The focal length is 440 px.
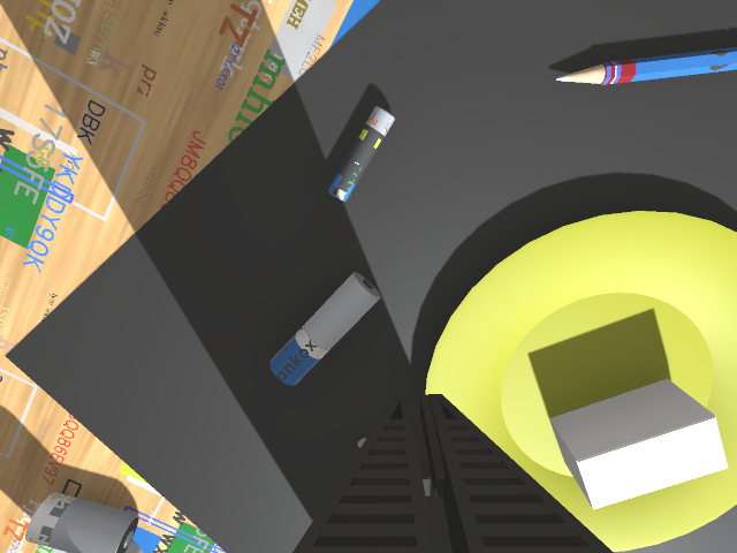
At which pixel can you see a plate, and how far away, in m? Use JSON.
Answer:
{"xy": [599, 346], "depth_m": 0.228}

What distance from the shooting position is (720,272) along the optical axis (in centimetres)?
20.8

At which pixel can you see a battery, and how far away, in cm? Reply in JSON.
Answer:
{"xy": [324, 328], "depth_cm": 21.3}

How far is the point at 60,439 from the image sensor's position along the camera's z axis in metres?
0.255

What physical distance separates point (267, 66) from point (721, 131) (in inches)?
8.29

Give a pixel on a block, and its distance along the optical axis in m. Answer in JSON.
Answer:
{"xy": [638, 442], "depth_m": 0.202}

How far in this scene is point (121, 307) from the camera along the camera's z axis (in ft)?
0.761

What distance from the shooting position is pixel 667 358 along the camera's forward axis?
0.750 ft

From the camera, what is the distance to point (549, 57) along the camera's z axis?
0.196 meters

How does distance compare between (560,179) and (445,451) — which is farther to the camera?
(560,179)

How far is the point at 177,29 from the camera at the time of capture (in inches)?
7.73

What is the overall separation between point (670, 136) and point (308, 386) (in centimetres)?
21.8

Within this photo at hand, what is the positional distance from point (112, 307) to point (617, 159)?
26.4 cm

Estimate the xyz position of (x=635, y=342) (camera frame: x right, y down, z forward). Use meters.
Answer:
(0.138, 0.034, 0.227)

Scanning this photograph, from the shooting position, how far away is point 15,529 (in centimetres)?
27.4

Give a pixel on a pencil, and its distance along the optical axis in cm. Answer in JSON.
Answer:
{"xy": [656, 67], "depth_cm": 18.8}

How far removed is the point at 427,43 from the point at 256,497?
0.861ft

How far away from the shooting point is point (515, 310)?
21.7 centimetres

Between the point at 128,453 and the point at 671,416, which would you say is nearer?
the point at 671,416

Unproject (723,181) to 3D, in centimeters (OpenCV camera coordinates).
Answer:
(16.9, -4.5, 20.8)

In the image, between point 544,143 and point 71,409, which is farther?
point 71,409
